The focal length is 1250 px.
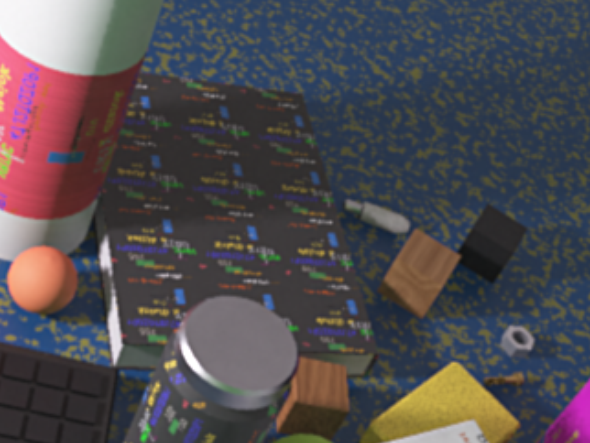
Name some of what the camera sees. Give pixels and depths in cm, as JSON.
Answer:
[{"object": "book", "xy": [224, 222], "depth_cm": 81.2}, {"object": "block", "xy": [490, 244], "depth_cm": 88.1}, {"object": "ball", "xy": [43, 280], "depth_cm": 71.6}]

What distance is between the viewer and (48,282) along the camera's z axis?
0.717m

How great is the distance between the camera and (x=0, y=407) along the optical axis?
0.674m

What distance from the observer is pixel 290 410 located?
0.726 meters

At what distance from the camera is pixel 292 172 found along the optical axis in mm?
868

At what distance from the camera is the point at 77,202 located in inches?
29.31

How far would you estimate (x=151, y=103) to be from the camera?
86.8 cm

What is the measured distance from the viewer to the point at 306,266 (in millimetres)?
810
